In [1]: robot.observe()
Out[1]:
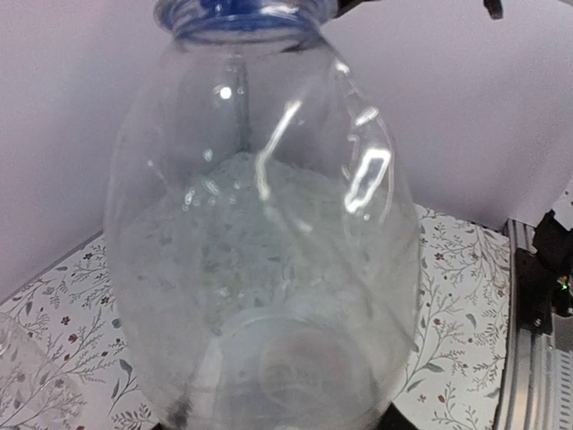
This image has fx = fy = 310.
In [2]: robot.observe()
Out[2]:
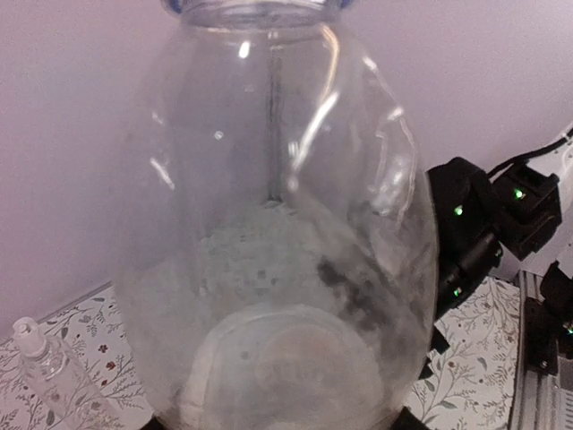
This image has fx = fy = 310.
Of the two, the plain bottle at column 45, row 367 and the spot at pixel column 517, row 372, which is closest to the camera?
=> The plain bottle at column 45, row 367
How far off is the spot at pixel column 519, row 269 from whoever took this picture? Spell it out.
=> Twenty-three inches
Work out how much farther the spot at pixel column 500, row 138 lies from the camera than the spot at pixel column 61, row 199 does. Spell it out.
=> Three inches
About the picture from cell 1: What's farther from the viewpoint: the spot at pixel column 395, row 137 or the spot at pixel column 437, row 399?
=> The spot at pixel column 395, row 137
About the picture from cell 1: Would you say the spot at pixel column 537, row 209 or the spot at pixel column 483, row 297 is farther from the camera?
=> The spot at pixel column 537, row 209
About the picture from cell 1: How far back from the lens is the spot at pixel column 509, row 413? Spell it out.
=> Ten inches
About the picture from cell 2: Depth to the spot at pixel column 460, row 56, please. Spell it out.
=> Twenty inches
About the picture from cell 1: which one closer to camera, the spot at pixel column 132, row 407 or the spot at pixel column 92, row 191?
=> The spot at pixel column 132, row 407
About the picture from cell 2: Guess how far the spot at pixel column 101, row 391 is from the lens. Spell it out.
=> Thirteen inches
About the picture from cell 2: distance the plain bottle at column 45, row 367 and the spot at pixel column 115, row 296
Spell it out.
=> Twelve inches
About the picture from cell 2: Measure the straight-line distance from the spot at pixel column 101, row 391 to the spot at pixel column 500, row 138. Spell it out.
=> Thirty-four inches
